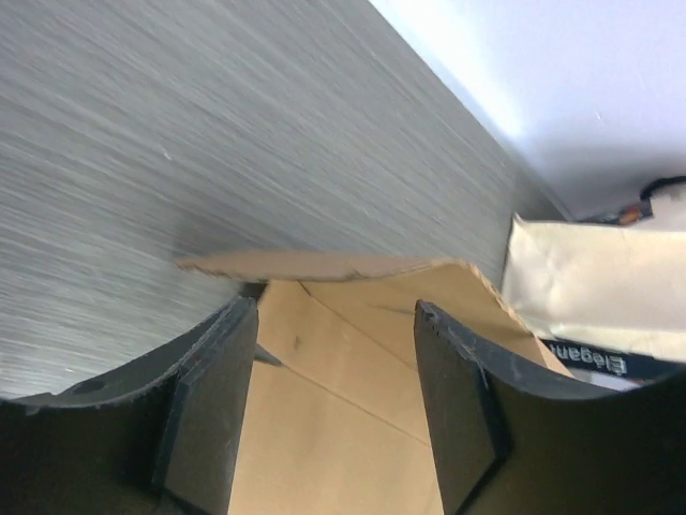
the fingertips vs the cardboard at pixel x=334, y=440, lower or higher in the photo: higher
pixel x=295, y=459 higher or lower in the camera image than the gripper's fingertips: lower
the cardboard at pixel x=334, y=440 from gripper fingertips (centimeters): 24.8
